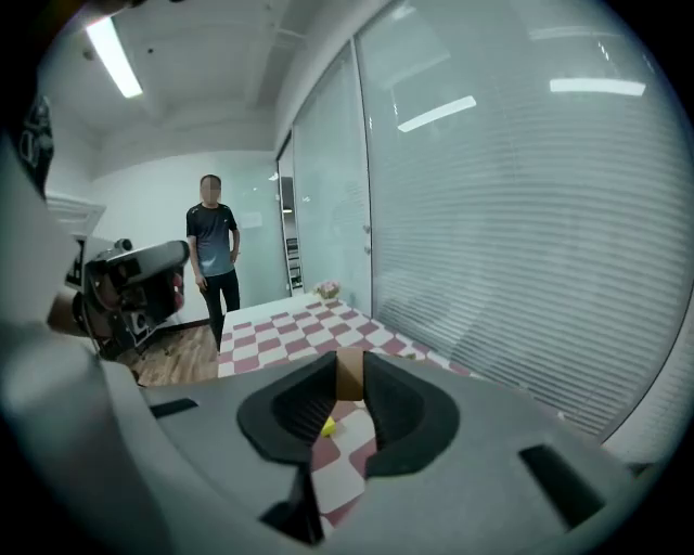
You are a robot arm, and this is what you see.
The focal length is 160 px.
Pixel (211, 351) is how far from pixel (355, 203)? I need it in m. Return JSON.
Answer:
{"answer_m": 2.36}
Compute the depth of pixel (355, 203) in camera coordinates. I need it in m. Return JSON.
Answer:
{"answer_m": 0.79}
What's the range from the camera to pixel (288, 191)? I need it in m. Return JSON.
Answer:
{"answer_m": 2.33}
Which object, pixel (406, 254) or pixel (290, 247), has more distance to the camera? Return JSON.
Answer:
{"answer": "pixel (290, 247)"}
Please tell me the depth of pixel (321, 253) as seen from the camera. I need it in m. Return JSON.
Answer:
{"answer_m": 1.23}
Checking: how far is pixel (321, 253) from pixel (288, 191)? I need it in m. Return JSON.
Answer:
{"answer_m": 1.75}
